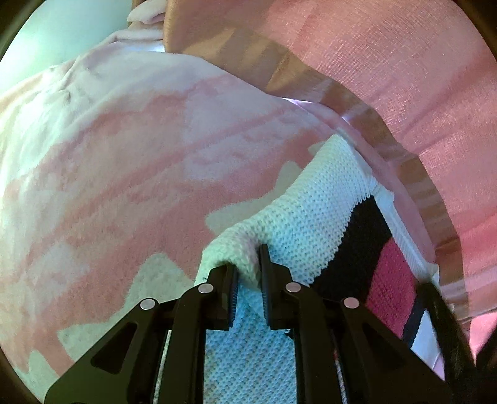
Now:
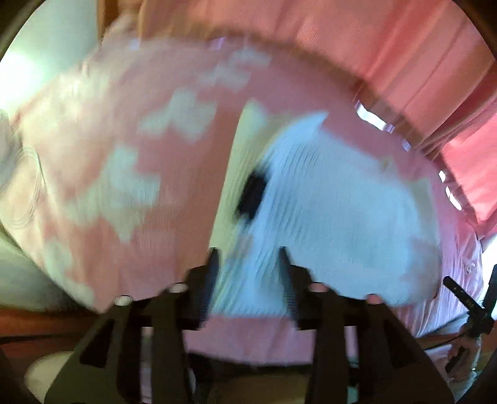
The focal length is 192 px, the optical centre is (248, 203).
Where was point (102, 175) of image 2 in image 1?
out of view
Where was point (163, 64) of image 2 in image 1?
[164, 122]
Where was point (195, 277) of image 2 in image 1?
on the gripper
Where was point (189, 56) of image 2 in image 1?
[224, 114]
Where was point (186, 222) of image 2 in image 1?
out of view
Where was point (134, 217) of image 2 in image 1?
out of view
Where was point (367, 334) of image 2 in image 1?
on the gripper
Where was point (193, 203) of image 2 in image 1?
out of view
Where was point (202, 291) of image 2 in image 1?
on the gripper
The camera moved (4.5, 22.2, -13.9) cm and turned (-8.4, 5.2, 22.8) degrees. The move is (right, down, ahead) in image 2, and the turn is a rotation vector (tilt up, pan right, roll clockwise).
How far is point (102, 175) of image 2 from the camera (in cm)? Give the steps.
Same point in image 1: out of view, so can't triangulate
Depth ~ 17.1 cm
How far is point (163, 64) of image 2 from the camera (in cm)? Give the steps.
Same point in image 1: (164, 122)
Lens distortion: too large to triangulate
Depth ~ 28.6 cm
